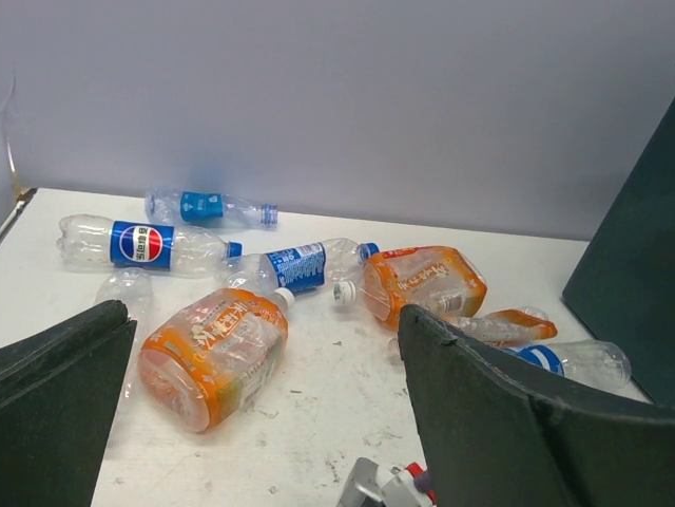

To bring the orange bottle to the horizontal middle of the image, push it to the right.
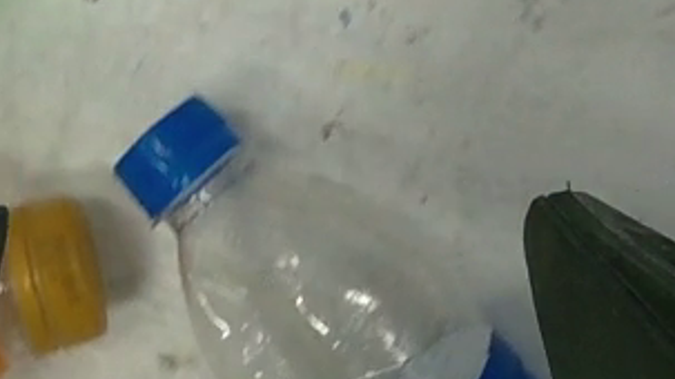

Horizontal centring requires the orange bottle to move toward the right.
